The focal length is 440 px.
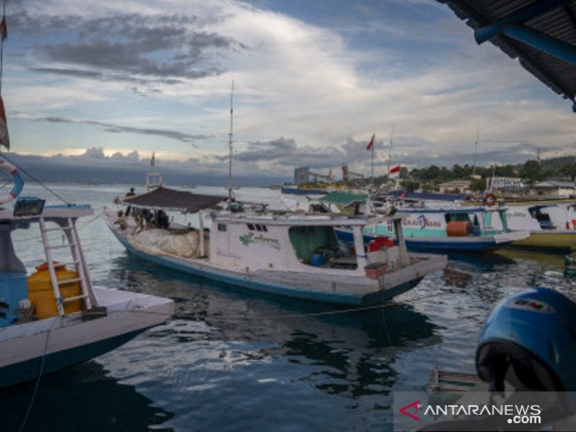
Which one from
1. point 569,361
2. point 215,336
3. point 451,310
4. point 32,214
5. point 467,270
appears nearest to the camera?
point 569,361

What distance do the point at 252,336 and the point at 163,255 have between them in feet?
30.9

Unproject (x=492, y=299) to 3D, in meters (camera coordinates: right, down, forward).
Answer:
(7.67, 3.12, 16.51)

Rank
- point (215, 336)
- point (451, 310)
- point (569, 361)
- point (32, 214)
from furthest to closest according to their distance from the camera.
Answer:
point (451, 310) → point (215, 336) → point (32, 214) → point (569, 361)

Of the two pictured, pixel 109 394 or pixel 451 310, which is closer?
pixel 109 394

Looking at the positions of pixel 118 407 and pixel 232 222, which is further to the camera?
pixel 232 222

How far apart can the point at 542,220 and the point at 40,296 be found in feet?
106

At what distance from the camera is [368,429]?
297 inches

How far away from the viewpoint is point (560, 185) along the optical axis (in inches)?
3046

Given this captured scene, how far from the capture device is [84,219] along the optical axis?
48646 millimetres

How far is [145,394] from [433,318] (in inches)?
355

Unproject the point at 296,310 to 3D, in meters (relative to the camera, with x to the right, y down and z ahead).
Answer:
(0.30, 3.11, 14.70)

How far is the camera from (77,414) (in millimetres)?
7946

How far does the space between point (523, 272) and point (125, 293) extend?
19114 mm

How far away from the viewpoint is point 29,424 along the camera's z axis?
300 inches

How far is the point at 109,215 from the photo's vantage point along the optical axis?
28123 mm

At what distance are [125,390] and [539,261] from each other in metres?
23.4

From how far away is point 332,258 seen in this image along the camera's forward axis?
15.3 metres

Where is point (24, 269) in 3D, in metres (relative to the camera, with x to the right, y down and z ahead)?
(-5.54, 1.13, 9.47)

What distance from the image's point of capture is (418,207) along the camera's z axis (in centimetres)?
3161

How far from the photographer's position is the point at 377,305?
47.2 feet

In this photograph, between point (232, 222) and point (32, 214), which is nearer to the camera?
point (32, 214)

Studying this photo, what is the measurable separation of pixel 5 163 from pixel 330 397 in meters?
7.58
